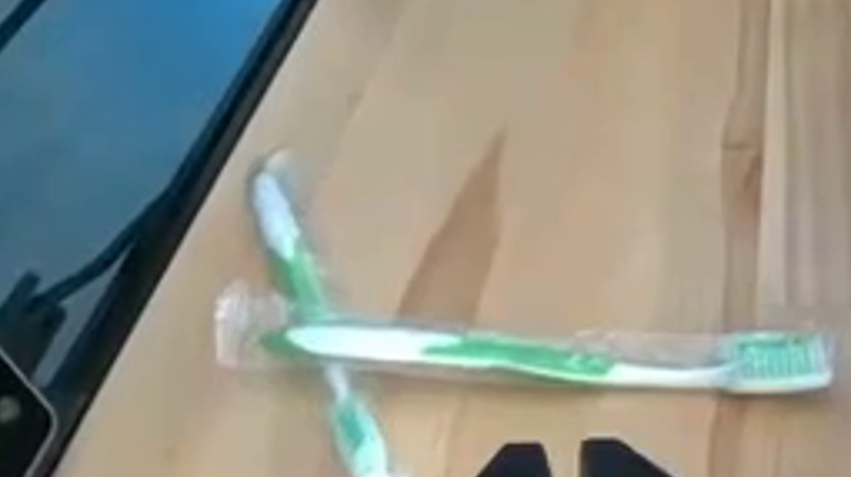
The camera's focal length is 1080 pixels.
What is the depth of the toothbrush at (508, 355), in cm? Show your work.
True span ≈ 18.4 cm
Endpoints: (275, 349), (828, 365)
Span in the image = sqrt((828 - 275)^2 + (365 - 349)^2) = 553 px
Depth = focal length * true span / span in the image = 1080 * 18.4 / 553 = 35.9 cm
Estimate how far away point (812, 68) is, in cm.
43.5
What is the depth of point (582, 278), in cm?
37.6
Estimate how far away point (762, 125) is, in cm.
41.6
